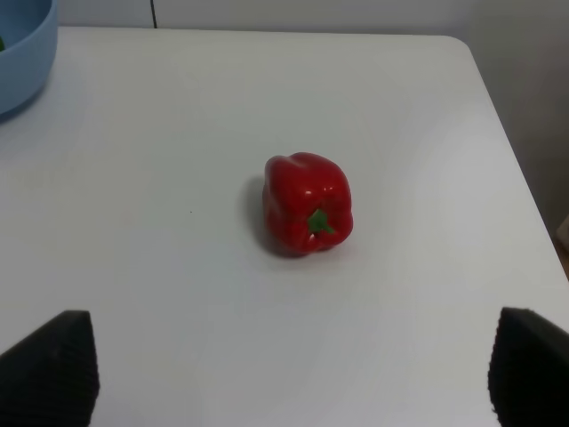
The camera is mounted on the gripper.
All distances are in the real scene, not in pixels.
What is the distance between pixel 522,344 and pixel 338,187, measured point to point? 12.5 in
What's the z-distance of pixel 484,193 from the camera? 19.9 in
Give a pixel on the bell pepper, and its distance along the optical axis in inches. 307,204, 16.2 in
